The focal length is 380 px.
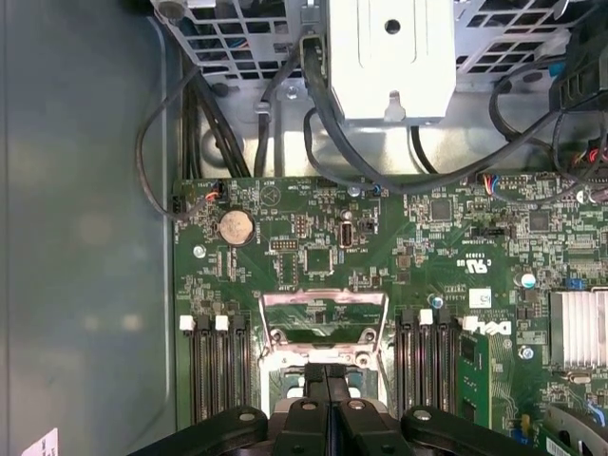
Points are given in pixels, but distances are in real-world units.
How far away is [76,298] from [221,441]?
86 millimetres

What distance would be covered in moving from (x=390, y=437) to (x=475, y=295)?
0.155 meters

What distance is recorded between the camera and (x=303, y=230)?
22.8 cm

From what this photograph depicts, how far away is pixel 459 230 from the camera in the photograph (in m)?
0.224

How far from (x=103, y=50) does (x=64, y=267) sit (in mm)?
96

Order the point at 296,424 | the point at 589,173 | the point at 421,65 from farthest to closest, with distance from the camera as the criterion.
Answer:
the point at 589,173, the point at 421,65, the point at 296,424

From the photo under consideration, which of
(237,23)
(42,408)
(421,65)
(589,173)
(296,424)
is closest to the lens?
(296,424)

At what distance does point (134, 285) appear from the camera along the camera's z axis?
0.187m

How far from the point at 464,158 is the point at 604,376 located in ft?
0.504

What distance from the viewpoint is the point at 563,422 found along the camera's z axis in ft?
0.614

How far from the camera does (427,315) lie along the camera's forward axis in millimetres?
206

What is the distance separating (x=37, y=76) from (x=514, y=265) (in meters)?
0.247

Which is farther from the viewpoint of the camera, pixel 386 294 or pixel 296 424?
pixel 386 294

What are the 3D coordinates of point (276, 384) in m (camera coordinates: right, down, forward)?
(-0.015, 0.090, 0.223)

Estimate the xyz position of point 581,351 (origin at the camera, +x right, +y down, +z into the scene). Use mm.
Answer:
(158, 67, 210)

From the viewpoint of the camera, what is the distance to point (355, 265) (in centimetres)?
22.6

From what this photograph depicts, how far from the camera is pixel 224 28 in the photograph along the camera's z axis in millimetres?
177

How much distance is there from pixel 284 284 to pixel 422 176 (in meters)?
0.105

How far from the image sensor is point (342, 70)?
146 mm

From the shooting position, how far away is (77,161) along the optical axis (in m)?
0.144

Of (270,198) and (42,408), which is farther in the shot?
(270,198)

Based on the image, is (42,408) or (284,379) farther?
(284,379)

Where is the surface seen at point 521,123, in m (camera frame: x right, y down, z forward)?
(0.140, -0.070, 0.238)
